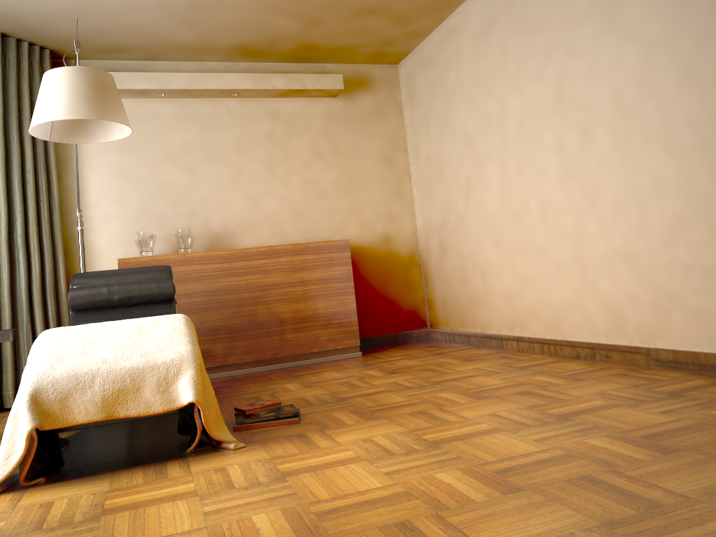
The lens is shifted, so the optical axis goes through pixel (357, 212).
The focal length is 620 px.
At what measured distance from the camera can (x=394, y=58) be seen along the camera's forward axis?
544 centimetres

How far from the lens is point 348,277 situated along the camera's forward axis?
4.72 m

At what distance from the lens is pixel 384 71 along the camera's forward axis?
18.2 ft

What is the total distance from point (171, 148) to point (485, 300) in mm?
2677

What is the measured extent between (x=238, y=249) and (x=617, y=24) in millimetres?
2849

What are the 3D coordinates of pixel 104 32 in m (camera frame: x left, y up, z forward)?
(1.77, 1.26, 4.31)

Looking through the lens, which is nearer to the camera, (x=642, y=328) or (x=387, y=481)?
(x=387, y=481)

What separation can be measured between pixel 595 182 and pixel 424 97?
7.06ft

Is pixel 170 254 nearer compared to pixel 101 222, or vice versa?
pixel 170 254

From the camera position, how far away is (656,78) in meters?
2.87

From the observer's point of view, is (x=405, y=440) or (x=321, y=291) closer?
(x=405, y=440)

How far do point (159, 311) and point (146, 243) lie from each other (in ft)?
3.20

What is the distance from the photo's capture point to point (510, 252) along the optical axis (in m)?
4.11

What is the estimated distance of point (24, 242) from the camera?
4065 millimetres

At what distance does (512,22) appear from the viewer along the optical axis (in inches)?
154

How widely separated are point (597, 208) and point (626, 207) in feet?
0.68

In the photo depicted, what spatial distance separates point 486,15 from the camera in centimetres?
419

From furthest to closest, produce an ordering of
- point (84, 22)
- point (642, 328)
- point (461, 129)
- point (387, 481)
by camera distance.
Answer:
point (461, 129)
point (84, 22)
point (642, 328)
point (387, 481)

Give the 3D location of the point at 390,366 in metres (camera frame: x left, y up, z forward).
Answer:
(-0.21, -0.99, 3.99)

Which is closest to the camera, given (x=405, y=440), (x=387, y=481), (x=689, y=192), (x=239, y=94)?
(x=387, y=481)

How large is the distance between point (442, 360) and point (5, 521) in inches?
108

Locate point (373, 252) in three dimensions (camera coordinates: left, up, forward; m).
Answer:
(-0.13, -0.34, 5.29)

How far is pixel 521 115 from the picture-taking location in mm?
3886
